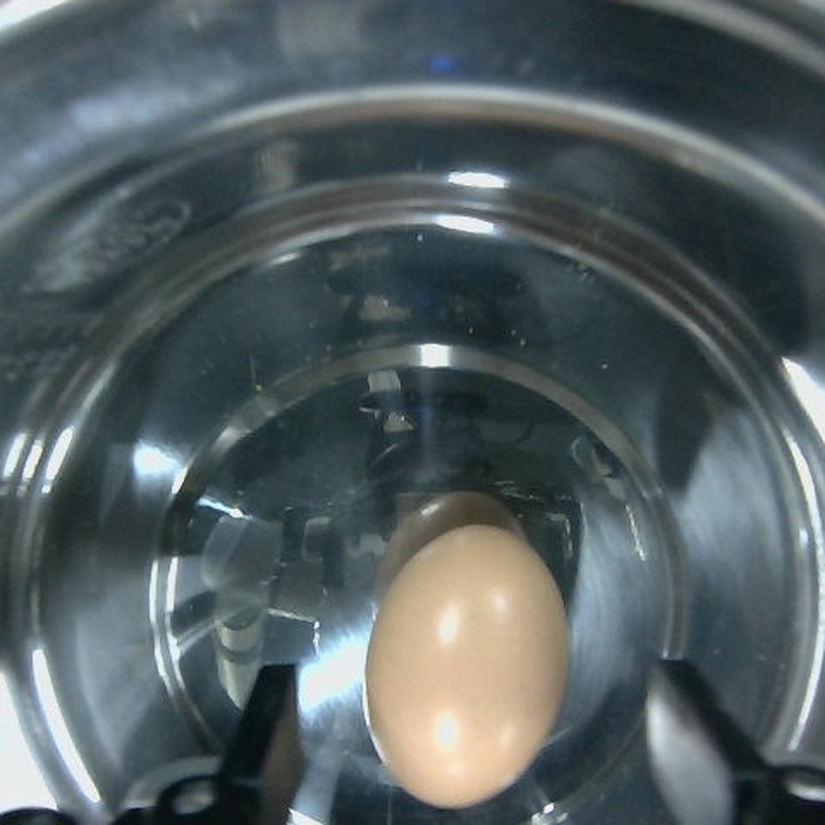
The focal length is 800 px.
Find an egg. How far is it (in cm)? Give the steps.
Position in the image: (468, 652)
Edge pixels: (366, 666), (568, 666)
Apparent span = 568 - 366 = 202 px
Physical span: about 4.2 cm
Depth = focal length * physical span / apparent span = 800 * 4.2 / 202 = 16.6 cm
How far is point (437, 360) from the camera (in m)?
0.192
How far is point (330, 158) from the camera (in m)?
0.133
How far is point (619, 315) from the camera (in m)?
0.174
